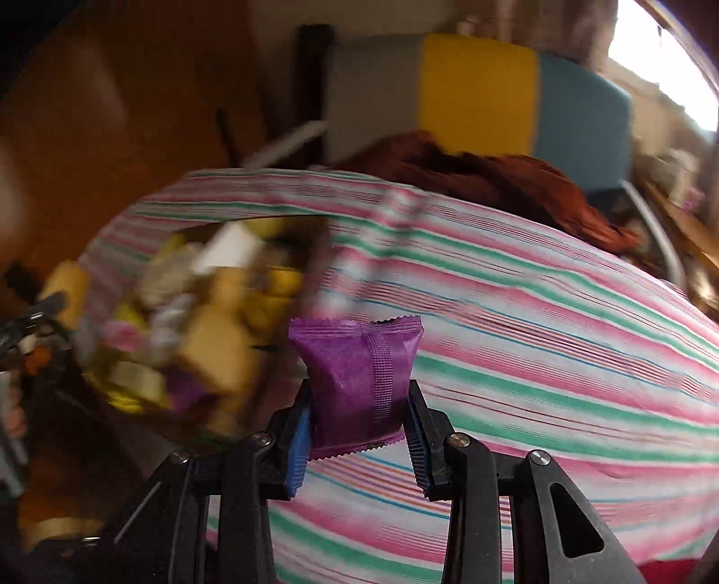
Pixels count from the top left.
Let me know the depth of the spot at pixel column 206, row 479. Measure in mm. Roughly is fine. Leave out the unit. 60
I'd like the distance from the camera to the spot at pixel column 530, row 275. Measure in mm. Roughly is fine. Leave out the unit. 299
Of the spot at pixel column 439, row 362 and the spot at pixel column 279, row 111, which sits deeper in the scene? spot at pixel column 279, row 111
